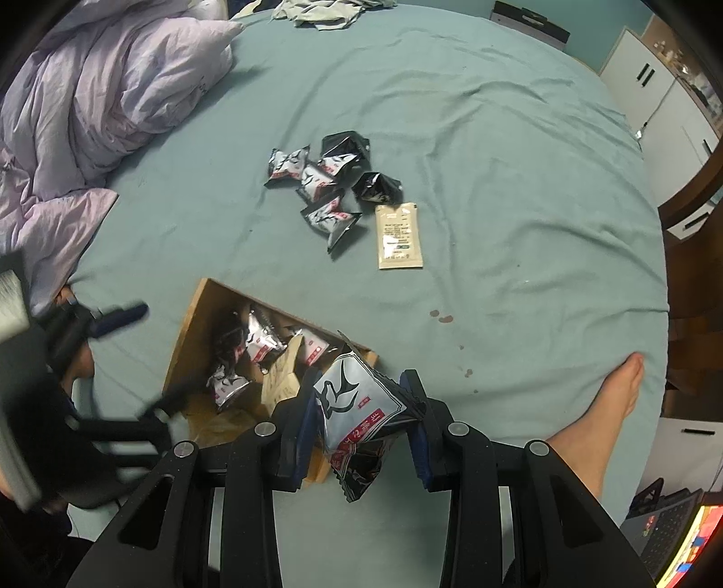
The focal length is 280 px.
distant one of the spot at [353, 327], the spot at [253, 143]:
the spot at [253, 143]
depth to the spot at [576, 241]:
290mm
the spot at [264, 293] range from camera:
304mm
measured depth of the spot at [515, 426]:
265mm
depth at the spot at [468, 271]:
296mm
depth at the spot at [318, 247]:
310mm
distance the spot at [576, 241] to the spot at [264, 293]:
413mm
